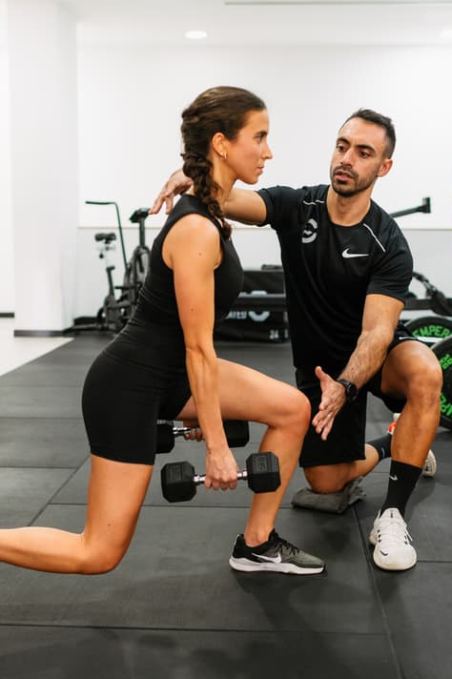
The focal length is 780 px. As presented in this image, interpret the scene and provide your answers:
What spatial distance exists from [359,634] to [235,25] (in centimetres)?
652

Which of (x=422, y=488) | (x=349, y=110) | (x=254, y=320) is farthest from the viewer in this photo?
(x=349, y=110)

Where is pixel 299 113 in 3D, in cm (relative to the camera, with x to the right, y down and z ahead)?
(77, -237, 817)

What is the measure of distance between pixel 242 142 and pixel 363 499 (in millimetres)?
1408

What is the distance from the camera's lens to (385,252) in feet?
7.45

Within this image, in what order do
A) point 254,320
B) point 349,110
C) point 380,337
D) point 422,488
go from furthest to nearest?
point 349,110 → point 254,320 → point 422,488 → point 380,337

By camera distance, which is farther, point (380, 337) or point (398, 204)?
point (398, 204)

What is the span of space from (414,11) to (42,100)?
10.8 feet

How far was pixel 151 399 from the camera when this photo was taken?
170cm

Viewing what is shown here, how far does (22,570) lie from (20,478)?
823 millimetres

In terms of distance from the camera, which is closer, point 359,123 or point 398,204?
point 359,123

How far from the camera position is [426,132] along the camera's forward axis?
818 centimetres

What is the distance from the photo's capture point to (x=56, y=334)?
6.89 metres

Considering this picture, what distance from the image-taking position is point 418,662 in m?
1.59

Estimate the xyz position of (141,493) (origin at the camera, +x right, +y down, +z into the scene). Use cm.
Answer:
(-18, 33, 168)

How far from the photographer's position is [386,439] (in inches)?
104

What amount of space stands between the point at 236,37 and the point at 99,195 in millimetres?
2110

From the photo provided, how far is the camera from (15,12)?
6451 mm

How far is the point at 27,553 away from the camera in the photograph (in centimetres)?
167

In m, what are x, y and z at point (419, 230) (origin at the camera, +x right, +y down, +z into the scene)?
(1.79, -1.01, 7.30)

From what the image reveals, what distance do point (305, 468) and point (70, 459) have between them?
108cm

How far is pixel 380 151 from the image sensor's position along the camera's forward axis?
7.54 ft

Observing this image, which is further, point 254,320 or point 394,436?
point 254,320
